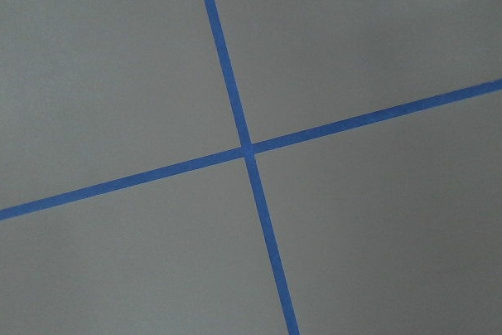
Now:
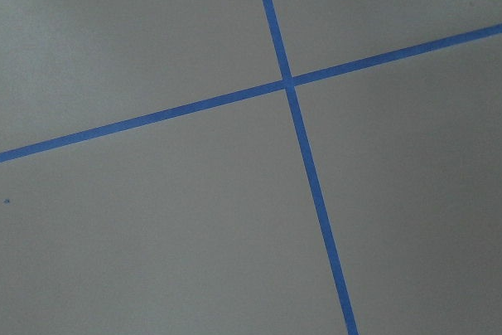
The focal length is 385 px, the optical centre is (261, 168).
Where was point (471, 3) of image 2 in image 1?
[453, 59]
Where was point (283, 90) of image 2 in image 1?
[242, 158]
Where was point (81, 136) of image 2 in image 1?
[23, 209]
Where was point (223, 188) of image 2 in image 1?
[176, 267]
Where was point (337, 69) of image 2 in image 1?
[301, 135]
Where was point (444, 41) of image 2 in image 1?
[421, 102]
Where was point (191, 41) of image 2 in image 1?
[140, 103]
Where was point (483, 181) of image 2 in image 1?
[463, 260]
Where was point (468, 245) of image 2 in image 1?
[445, 331]
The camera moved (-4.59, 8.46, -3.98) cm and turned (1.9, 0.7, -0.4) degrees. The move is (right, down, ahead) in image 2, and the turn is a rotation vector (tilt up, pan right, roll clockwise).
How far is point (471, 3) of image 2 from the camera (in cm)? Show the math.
In image 1: (453, 59)
Lens distortion: small
With the camera's turn undone = (453, 59) rotated by (-1.9, -0.7, 0.4) degrees = (446, 75)
Disparity in y = 75 − 3 = 72 px
Pixels from centre = 75 − 168 = -93 px
Depth = (focal length × move down − pixels from centre × move ahead) / disparity = (385 × 8.46 − (-93) × (-3.98)) / 72 = (3257.1 − 370.14) / 72 = 2886.96 / 72 = 40.1 cm
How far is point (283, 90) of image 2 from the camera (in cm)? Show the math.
In image 1: (242, 158)
Lens distortion: small
With the camera's turn undone = (242, 158) rotated by (-1.9, -0.7, 0.4) degrees = (237, 171)
Disparity in y = 171 − 90 = 81 px
Pixels from centre = 171 − 168 = 3 px
Depth = (focal length × move down − pixels from centre × move ahead) / disparity = (385 × 8.46 − 3 × (-3.98)) / 81 = (3257.1 − (-11.94)) / 81 = 3269.04 / 81 = 40.4 cm
